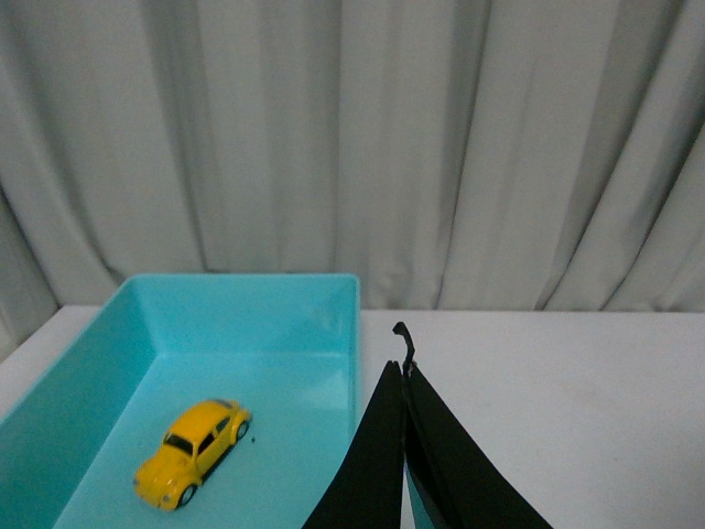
Q: Give me the direct distance from the spot at 21,64 to the yellow beetle toy located at 193,452. Report lengths in mm. Roughly is fine. Leave out the unit.
A: 391
Q: What distance is the yellow beetle toy located at 193,452 from the camera at? Report lengths in mm. Roughly is fine. Leave out the unit.
A: 343
Q: Okay, the spot at 416,125 versus the spot at 561,490: which one's closer to the camera?
A: spot at 561,490
Q: Along the viewing direction, how far away is the spot at 21,64? Report lengths in mm. Roughly is fine. Leave out the unit.
A: 411
Q: distance camera the spot at 390,505
Report lengths in mm. Roughly is fine. Leave out the unit.
A: 61
